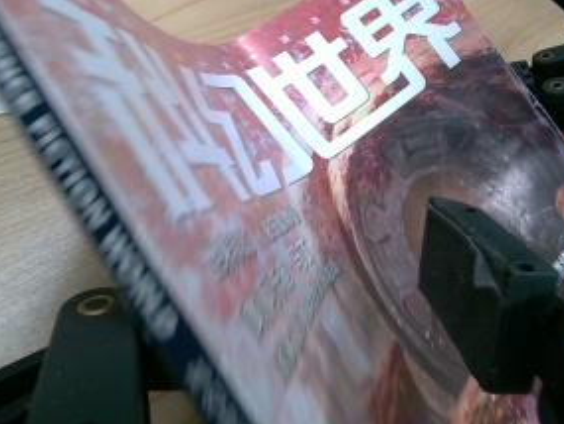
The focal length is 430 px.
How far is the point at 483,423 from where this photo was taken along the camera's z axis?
106mm

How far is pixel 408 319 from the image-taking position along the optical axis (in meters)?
0.111

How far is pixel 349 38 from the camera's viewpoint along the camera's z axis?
152 millimetres

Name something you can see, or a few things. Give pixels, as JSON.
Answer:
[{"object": "cover", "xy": [278, 165]}]

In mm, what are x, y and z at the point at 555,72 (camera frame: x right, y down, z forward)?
(112, -57, 175)

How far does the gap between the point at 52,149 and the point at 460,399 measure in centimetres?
10.8

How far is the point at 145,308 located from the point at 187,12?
0.510 ft

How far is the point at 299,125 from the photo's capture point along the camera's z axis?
140 millimetres

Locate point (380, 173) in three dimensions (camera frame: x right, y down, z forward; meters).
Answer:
(0.033, -0.013, 0.142)

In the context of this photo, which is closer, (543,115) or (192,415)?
(192,415)

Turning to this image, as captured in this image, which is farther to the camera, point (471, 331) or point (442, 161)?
point (442, 161)

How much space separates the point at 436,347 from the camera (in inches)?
4.34

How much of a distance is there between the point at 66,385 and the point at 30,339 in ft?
0.191

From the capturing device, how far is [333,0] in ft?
0.506

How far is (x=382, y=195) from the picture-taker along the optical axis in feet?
0.451

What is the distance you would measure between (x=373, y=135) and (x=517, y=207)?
2.18 inches

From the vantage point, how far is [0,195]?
11.6 cm
